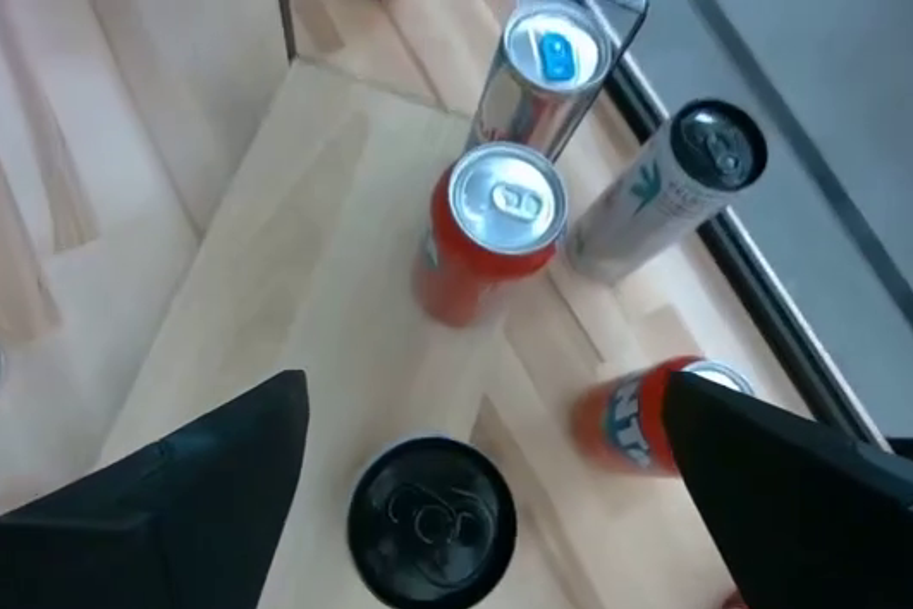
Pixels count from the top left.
- Straight-line distance, gripper fingertips to the black-topped can located at (434, 506)?
- 8.5cm
- Straight-line distance, gripper fingertips to the red can located at (619, 437)?
- 23.3cm
- Straight-line distance, gripper fingertips to the tall can located at (700, 160)?
- 23.2cm
- Straight-line distance, gripper fingertips to the silver-topped can located at (556, 50)?
- 20.8cm
